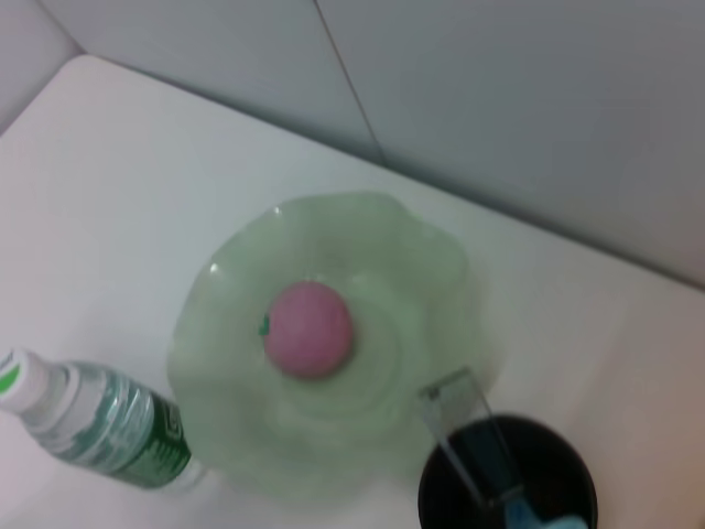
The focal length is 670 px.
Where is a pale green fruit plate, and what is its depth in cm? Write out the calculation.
Location: (304, 440)
Endpoints: (253, 487), (393, 199)
Size in pixels = sqrt((393 - 253)^2 + (487 - 199)^2) = 320 px
Actual size: about 22.2 cm
Depth = focal length * actual size / size in pixels = 670 * 22.2 / 320 = 46.5 cm
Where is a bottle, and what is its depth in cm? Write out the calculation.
Location: (96, 419)
Endpoints: (83, 468), (116, 371)
Size in pixels = sqrt((116 - 83)^2 + (468 - 371)^2) = 102 px
Actual size: about 5.8 cm
Depth = focal length * actual size / size in pixels = 670 * 5.8 / 102 = 38.1 cm
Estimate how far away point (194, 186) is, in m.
0.614
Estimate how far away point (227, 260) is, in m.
0.499
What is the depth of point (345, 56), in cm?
47.2
